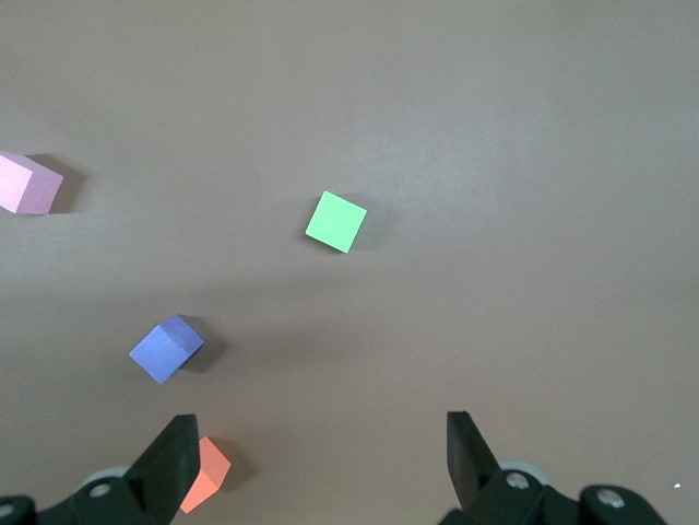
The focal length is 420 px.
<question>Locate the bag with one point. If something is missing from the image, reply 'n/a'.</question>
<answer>n/a</answer>
